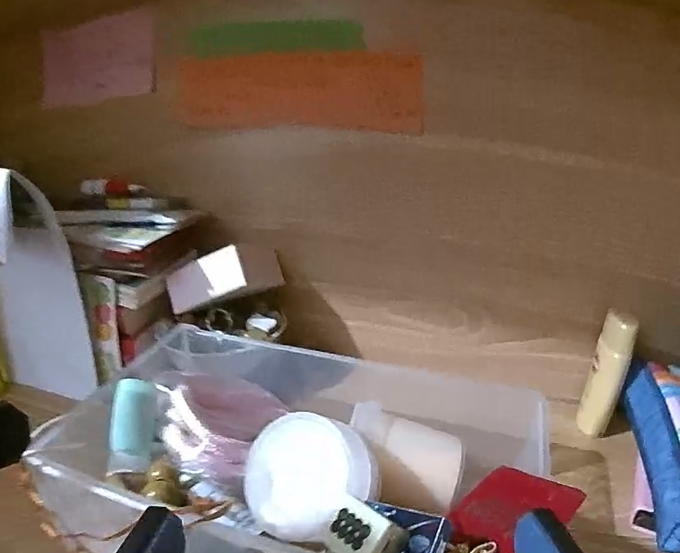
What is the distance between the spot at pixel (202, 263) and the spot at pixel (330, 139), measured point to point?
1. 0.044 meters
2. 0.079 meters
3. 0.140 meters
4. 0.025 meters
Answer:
3.
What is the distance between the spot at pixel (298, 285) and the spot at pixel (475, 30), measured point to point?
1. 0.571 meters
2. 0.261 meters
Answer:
2.
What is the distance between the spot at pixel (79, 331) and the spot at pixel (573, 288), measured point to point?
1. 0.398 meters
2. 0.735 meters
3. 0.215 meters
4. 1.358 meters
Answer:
1.
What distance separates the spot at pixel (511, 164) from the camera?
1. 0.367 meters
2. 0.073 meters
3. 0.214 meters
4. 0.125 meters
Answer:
1.
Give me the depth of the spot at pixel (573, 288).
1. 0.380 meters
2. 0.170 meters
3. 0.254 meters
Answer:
1.
